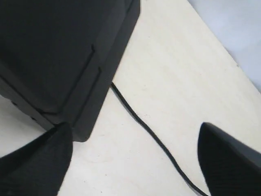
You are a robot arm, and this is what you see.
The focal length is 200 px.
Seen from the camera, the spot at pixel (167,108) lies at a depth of 0.418 m.
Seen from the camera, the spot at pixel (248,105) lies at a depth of 0.593 m.
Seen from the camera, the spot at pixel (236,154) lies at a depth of 0.082 m.
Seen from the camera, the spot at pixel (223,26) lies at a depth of 0.576 m.
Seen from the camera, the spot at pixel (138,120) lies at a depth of 0.365 m.
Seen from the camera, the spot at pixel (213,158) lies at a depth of 0.101 m.
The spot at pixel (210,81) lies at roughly 0.534 m from the camera.
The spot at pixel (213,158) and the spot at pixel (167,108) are 0.319 m apart.
